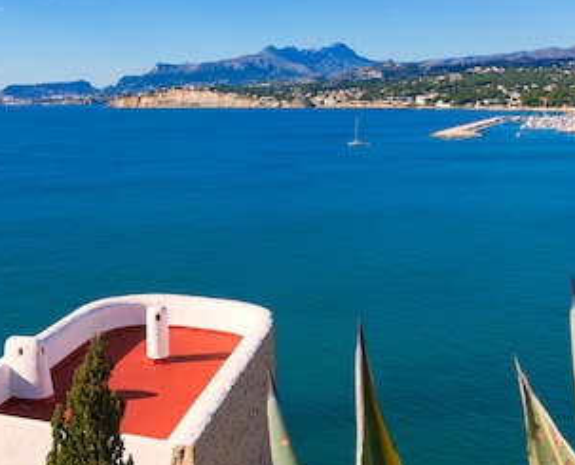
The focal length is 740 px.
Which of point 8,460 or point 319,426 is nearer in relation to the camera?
point 8,460

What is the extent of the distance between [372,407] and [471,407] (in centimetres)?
2770

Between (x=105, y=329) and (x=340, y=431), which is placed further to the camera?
(x=340, y=431)

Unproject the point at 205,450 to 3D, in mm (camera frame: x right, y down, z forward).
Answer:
(-1188, 3107, 10593)

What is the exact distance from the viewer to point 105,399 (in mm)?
9578

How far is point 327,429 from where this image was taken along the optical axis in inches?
1049

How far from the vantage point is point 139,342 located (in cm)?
1565

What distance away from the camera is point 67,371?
14163 mm

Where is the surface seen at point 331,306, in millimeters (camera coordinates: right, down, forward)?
(2168, 3927, 40020)

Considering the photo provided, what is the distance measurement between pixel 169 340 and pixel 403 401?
15423 mm

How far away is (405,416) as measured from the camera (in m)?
27.8

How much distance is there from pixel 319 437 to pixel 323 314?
13.0m

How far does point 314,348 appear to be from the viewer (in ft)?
111

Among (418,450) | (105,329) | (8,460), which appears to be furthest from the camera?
(418,450)

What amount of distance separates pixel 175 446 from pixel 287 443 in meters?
7.94

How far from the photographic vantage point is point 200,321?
1629 cm

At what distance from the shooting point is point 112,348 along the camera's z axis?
15.3 metres

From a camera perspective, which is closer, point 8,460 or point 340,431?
point 8,460

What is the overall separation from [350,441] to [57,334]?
46.3 ft

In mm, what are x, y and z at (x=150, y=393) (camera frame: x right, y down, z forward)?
(-2505, 2941, 13357)

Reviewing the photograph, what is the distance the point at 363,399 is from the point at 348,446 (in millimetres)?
24086

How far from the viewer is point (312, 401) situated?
94.7ft

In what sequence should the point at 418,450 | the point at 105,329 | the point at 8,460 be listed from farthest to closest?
the point at 418,450 > the point at 105,329 > the point at 8,460
